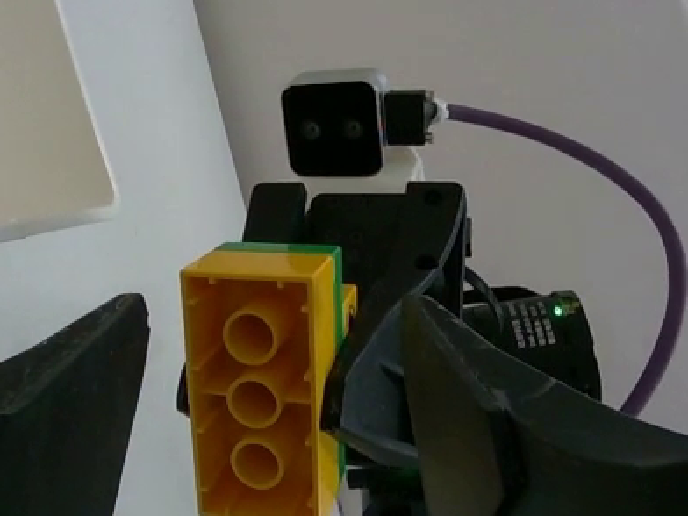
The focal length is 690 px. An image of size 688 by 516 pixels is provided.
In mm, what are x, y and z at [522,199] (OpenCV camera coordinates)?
(203, -68, 793)

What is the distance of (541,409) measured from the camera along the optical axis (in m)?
0.084

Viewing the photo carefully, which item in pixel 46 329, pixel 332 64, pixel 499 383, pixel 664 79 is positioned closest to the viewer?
pixel 499 383

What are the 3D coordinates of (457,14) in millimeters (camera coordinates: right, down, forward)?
(134, -289, 811)

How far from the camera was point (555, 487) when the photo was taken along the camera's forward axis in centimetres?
6.4

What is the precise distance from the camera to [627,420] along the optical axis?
8.4cm

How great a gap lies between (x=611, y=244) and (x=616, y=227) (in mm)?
20

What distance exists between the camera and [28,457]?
83 mm

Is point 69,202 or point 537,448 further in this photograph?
point 69,202

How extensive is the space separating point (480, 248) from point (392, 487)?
50.2 cm

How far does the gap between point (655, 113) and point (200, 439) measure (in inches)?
29.21

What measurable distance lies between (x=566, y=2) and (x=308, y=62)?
309 mm

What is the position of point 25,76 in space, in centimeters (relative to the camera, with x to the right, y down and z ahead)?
(-16.4, -9.3, 34.0)

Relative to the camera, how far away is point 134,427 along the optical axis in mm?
472

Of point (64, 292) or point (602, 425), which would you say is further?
point (64, 292)

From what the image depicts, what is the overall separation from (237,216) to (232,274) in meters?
0.646

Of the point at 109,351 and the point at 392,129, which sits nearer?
the point at 109,351

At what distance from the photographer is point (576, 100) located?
0.785 meters

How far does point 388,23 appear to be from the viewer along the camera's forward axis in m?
0.827

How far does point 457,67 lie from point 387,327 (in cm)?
67.4

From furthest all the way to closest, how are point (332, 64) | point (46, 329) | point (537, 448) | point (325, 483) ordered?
point (332, 64) → point (46, 329) → point (325, 483) → point (537, 448)

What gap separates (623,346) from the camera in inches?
30.38

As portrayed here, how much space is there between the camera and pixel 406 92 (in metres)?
0.288
